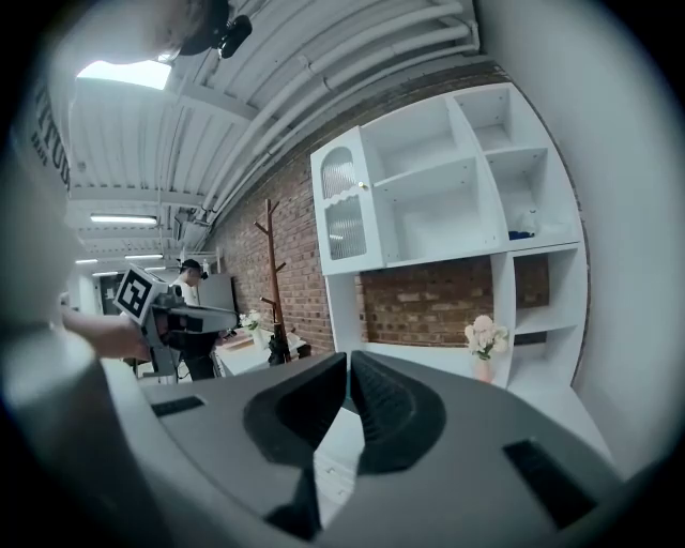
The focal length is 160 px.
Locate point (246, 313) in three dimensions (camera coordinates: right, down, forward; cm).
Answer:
(-140.7, 54.9, 197.9)

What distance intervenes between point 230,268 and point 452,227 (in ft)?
9.225

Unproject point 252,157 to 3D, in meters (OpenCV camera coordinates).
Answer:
(-0.962, -1.146, 1.264)

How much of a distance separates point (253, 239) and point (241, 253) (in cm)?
40.6

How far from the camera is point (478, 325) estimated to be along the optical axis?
434 millimetres

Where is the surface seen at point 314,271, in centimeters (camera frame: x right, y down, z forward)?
(-26.5, -1.4, 121.1)

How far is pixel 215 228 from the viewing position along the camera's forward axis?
268.7 centimetres

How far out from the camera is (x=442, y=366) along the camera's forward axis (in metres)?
0.630

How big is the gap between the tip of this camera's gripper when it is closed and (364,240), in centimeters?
54.1

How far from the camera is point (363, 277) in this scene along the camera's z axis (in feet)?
3.227

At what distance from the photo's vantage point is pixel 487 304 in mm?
631

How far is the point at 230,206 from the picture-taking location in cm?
215.4

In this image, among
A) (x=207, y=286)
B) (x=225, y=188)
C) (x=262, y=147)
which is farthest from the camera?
(x=207, y=286)

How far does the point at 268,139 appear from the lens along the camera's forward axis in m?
1.096

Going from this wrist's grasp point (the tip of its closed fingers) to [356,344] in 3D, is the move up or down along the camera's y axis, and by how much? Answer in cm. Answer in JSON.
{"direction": "down", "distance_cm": 35.3}

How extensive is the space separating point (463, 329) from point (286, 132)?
1965 millimetres

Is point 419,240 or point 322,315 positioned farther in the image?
point 322,315

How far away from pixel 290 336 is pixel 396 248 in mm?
732

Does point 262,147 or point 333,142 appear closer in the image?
point 333,142

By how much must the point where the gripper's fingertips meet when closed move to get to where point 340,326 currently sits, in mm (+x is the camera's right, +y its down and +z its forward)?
(-33, 213, 670)

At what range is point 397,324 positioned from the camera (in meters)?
0.888

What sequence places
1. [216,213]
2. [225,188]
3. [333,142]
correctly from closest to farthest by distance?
[333,142]
[225,188]
[216,213]

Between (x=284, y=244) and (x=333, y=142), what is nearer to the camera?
(x=333, y=142)

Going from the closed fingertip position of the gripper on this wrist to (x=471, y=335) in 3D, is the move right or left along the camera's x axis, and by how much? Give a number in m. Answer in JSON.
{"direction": "right", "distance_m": 0.409}

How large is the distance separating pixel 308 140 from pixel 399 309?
156.6 centimetres

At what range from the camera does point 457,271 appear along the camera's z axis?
2.306 ft

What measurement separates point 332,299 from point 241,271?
1854 millimetres
